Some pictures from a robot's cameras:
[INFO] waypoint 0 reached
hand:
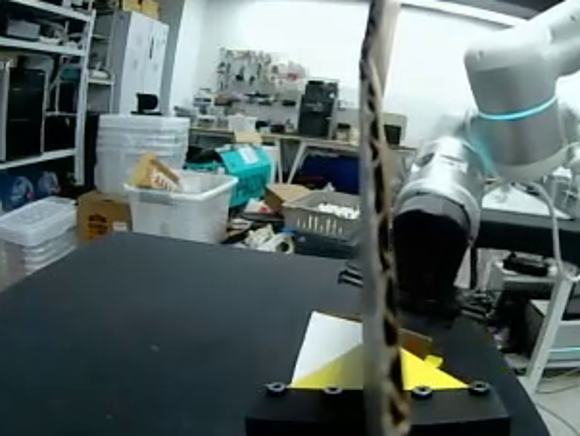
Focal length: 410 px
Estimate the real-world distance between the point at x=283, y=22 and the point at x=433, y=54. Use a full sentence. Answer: The point at x=283, y=22 and the point at x=433, y=54 sit about 1.97 m from each other.
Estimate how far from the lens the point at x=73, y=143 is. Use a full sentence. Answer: The point at x=73, y=143 appears at a camera distance of 3.38 m.
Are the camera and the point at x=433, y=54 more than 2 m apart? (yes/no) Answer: Yes
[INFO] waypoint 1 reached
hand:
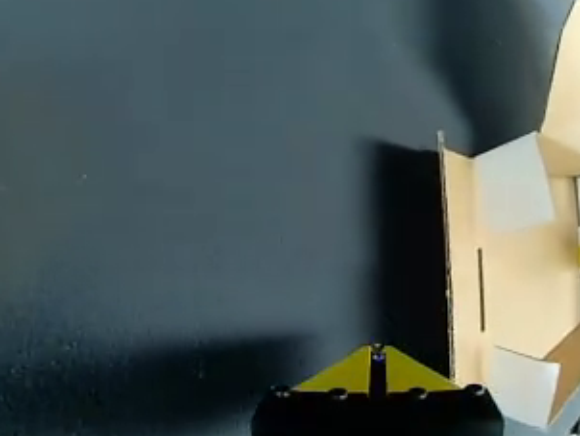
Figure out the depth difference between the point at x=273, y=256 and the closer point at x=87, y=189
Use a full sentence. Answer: Relative to the camera, the point at x=273, y=256 is deeper than the point at x=87, y=189 by 0.03 m.
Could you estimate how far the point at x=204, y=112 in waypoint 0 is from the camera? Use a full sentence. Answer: The image puts the point at x=204, y=112 in waypoint 0 at a depth of 4.98 m.
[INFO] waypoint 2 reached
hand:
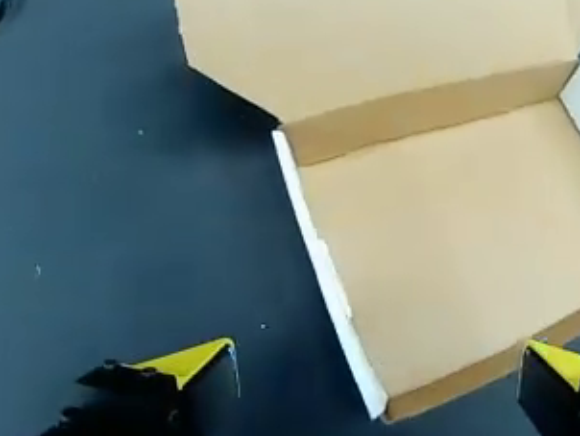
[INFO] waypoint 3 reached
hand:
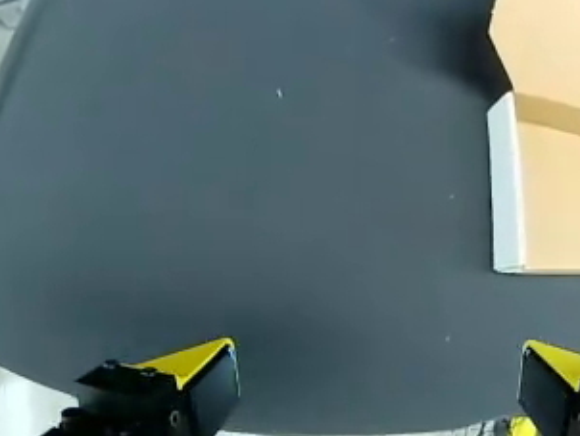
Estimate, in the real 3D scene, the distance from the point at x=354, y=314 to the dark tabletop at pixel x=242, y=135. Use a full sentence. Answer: Measured point to point, the point at x=354, y=314 and the dark tabletop at pixel x=242, y=135 are 0.15 m apart.
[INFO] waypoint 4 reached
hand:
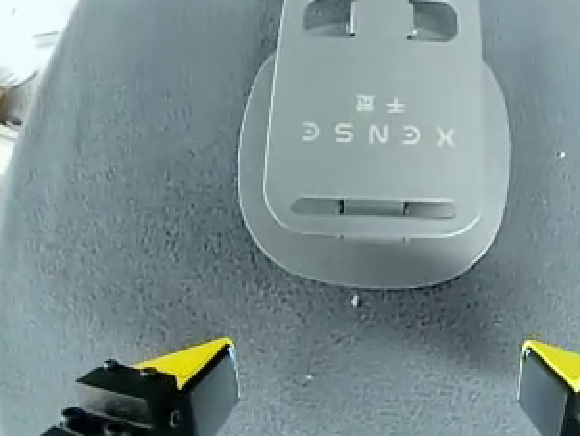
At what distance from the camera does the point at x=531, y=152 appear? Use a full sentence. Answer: The point at x=531, y=152 is at a depth of 0.11 m.
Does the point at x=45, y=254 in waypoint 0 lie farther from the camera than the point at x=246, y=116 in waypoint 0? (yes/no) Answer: No
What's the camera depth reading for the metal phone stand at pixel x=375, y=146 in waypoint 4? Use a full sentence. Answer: In camera coordinates, the metal phone stand at pixel x=375, y=146 in waypoint 4 has a depth of 0.10 m.
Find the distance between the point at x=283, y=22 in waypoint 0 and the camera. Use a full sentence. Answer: From the lens, the point at x=283, y=22 in waypoint 0 is about 4.84 m away.
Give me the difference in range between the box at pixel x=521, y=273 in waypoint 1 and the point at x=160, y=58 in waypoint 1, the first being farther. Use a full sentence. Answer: Subtracting the depth of the point at x=160, y=58 in waypoint 1 from that of the box at pixel x=521, y=273 in waypoint 1 gives 0.11 m.
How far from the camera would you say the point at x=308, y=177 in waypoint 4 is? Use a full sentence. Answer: The image puts the point at x=308, y=177 in waypoint 4 at a depth of 0.10 m.
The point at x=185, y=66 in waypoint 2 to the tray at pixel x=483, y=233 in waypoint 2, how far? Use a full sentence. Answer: As the crow flies, the point at x=185, y=66 in waypoint 2 to the tray at pixel x=483, y=233 in waypoint 2 is 0.22 m.
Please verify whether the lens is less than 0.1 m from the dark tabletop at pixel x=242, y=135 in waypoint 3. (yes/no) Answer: No
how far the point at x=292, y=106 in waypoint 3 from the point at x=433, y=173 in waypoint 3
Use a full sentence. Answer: The segment joining the point at x=292, y=106 in waypoint 3 and the point at x=433, y=173 in waypoint 3 has a length of 0.12 m.
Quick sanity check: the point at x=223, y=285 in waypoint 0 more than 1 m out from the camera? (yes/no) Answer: No
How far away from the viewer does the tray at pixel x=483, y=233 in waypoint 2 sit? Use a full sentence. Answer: Judging by eye, the tray at pixel x=483, y=233 in waypoint 2 is 0.20 m from the camera.
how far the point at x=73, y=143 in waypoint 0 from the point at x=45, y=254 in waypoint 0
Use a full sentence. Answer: The real-world distance between the point at x=73, y=143 in waypoint 0 and the point at x=45, y=254 in waypoint 0 is approximately 2.15 m.
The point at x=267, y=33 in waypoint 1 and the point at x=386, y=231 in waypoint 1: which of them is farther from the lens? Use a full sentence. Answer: Between the point at x=386, y=231 in waypoint 1 and the point at x=267, y=33 in waypoint 1, the one that lies farther from the camera is the point at x=386, y=231 in waypoint 1.
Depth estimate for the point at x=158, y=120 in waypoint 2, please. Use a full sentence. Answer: The point at x=158, y=120 in waypoint 2 appears at a camera distance of 0.25 m.
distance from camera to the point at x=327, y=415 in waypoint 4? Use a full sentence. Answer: The distance between the lens and the point at x=327, y=415 in waypoint 4 is 0.12 m.
